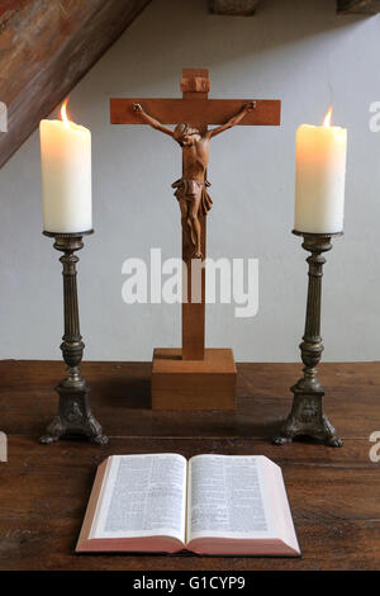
> Which is larger in absolute terms, the crucifix or the brass candlestick at [312, 354]?
the crucifix
> Would you mind estimating how wide the book page at [143, 497] is in m?
0.14 m
> will need to grip the wooden cross, how wide is it
Give it in m.
0.26 m
> checking depth order, the crucifix or the book page at [143, 497] nearer the camera?
the book page
> Teleop here, how wide is the white candle at [66, 175] so I can set the jaws in m?
0.07 m
